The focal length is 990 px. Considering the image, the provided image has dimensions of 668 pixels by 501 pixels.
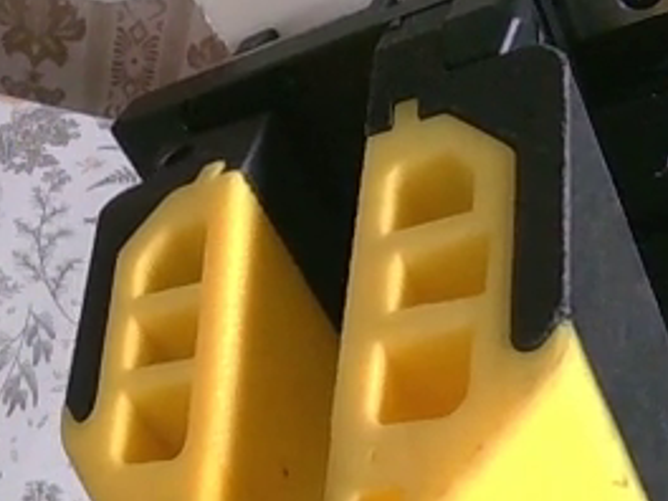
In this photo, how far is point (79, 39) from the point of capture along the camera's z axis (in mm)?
691

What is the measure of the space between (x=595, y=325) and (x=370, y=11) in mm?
64

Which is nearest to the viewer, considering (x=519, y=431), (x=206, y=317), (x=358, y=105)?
(x=519, y=431)

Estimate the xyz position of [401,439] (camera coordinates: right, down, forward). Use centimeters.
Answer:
(0.7, 1.9, 9.8)

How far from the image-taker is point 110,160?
24.72 inches

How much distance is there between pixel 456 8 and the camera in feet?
0.432

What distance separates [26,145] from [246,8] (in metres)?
0.494

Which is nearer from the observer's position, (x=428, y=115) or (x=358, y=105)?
(x=428, y=115)

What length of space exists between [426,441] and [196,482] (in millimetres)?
28

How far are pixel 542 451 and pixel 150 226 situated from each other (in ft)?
0.210

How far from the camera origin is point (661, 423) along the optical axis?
0.387ft

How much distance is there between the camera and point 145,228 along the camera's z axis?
13.5 centimetres

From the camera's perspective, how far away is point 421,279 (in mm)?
110

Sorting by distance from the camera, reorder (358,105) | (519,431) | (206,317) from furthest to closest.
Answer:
1. (358,105)
2. (206,317)
3. (519,431)

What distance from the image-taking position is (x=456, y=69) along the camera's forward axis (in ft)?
0.406

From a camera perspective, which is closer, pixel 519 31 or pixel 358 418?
pixel 358 418

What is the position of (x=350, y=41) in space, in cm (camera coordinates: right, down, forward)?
(0.2, -2.9, 14.0)

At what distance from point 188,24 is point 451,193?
1.944 ft

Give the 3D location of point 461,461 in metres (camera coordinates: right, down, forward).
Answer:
(0.012, 0.020, 0.093)

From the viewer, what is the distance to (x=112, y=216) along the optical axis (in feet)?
0.468

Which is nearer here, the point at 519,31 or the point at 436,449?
the point at 436,449

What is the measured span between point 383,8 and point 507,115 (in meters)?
0.038

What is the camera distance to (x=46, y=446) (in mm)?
460
